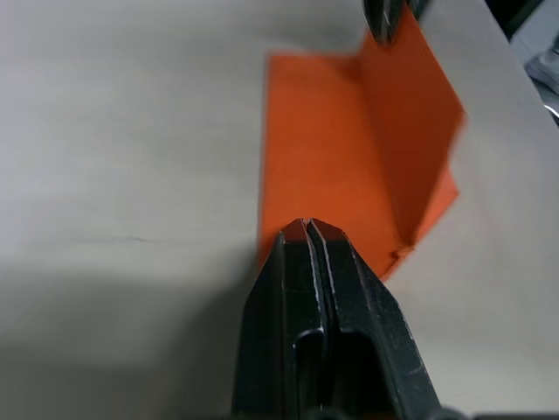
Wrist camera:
> Hey, which is nearer the camera, point (x=165, y=250) or point (x=248, y=125)?
Point (x=165, y=250).
> Along the viewing direction, how far away is point (x=282, y=124) in centimeters?
Approx. 12.6 cm.
> Q: distance between point (x=354, y=277) and point (x=165, y=250) in centimeters?
Approx. 5.5 cm.
> Find which of point (x=200, y=332) and point (x=251, y=123) lies farther from the camera.
Point (x=251, y=123).
> Say whether point (x=254, y=334) is located less than 3 cm from the camera that shot this.
No.
> please estimate depth for point (x=354, y=277)
Measure in centimeters.
Approx. 6.8 cm.
> distance from point (x=251, y=123) to point (x=282, y=124) in centimeters?
Approx. 1.2 cm.
